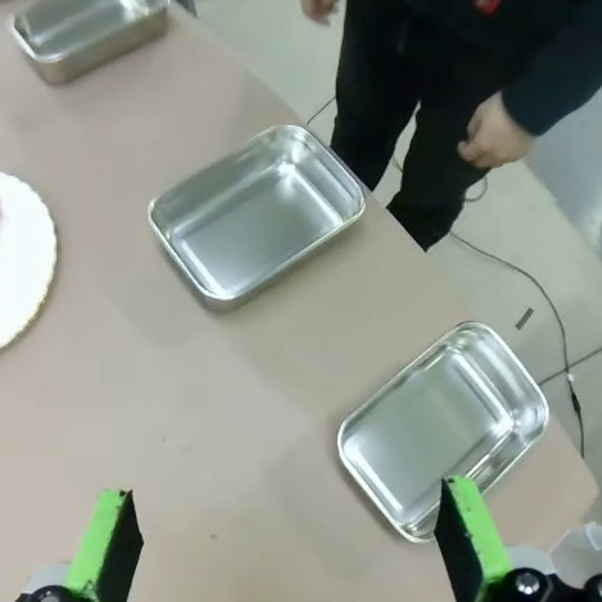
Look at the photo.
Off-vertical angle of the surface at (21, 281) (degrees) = 83
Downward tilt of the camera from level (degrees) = 68
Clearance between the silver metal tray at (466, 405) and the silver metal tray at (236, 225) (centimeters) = 13
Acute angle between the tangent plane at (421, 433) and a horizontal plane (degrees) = 2
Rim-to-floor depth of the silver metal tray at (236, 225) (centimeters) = 5
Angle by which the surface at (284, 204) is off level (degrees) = 4
